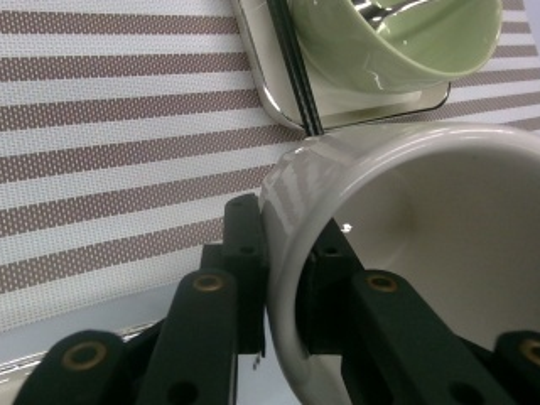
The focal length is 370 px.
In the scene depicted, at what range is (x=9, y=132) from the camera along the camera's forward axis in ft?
0.49

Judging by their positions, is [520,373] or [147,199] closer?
[520,373]

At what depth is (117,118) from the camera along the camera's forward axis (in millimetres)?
171

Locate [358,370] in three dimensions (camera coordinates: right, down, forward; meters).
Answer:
(0.017, 0.033, 0.074)

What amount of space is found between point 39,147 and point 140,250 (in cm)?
6.4

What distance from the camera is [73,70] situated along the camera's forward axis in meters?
0.17

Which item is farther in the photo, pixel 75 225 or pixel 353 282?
pixel 75 225

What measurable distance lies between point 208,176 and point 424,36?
0.17 meters

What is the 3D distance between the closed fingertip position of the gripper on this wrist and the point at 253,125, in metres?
0.11

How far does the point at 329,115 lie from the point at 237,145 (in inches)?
2.61

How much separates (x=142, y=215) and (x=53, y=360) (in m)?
0.12

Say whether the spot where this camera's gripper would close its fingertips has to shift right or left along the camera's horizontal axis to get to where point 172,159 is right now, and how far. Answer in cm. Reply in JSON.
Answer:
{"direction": "left", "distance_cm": 4.8}

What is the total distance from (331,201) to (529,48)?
391 mm

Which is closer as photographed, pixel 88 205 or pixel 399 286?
pixel 399 286

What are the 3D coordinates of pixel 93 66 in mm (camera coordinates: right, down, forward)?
(-86, -66, 170)

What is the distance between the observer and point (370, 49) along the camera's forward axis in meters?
0.17

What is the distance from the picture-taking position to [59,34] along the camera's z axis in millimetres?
164

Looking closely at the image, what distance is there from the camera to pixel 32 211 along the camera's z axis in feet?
0.49

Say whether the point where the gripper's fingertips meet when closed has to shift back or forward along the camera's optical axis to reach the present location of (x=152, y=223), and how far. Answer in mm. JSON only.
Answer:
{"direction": "forward", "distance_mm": 58}

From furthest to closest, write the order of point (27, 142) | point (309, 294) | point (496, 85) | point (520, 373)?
point (496, 85) > point (27, 142) > point (309, 294) > point (520, 373)

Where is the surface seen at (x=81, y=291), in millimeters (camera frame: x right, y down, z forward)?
(-82, 39, 153)

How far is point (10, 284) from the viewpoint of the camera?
0.14m

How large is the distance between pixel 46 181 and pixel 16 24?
0.07 meters

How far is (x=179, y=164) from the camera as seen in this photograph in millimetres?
183

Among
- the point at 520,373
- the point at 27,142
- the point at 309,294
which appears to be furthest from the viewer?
the point at 27,142

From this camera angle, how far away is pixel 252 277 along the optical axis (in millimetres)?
79

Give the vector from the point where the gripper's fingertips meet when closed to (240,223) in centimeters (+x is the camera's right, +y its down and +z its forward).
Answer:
(-0.7, -0.2, -2.0)
